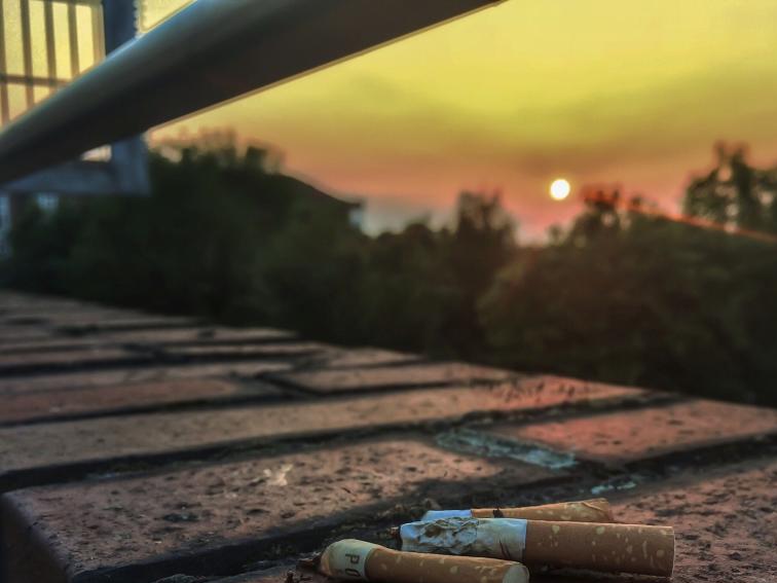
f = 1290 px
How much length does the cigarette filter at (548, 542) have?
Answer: 4 centimetres.
